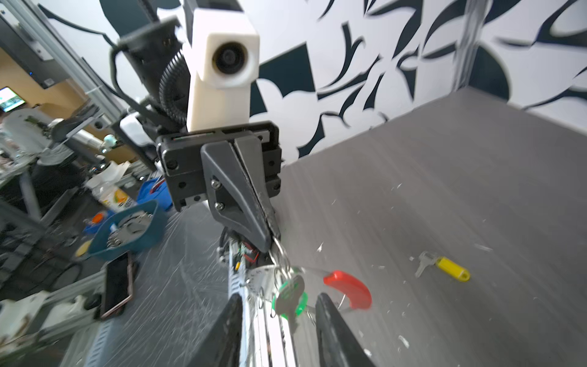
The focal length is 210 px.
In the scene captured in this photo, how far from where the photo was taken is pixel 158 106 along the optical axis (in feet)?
0.640

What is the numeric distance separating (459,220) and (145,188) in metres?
1.080

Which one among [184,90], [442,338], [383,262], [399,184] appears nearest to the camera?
[184,90]

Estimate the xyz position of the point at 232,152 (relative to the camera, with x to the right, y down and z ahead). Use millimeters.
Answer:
(-34, -22, 147)

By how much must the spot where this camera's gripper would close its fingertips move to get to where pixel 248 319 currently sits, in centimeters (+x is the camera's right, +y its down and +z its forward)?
(-6.3, 20.7, 32.9)

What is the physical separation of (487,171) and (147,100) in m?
0.645

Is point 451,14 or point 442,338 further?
point 451,14

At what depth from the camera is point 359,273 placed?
40.9 cm

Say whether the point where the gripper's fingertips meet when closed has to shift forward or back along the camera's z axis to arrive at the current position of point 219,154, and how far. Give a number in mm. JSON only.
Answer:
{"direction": "forward", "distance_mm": 49}

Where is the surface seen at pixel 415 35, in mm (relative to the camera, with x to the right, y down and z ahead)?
(401, -413, 605)

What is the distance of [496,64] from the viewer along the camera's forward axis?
58.8 centimetres

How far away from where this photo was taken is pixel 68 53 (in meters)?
0.486

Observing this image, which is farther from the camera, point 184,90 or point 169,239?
point 169,239

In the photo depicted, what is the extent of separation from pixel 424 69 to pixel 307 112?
40.0 centimetres

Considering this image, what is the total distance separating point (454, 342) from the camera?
0.303 m

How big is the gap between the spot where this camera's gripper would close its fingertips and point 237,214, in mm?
83

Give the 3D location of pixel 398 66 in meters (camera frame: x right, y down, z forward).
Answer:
(0.375, -0.353, 0.651)

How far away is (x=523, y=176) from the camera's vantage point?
425 millimetres

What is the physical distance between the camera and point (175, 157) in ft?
0.475

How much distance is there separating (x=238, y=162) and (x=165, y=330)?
0.512 m

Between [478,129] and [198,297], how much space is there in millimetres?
817

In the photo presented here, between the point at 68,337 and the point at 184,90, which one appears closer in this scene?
the point at 184,90

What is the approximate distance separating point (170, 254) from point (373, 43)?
836mm

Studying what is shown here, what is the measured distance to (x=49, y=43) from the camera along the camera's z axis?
0.460 m

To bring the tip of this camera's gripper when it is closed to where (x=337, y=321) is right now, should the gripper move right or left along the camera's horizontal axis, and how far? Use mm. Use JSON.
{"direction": "right", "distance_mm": 22}

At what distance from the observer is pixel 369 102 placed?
709 mm

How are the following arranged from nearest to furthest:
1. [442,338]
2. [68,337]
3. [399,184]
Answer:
[442,338] < [399,184] < [68,337]
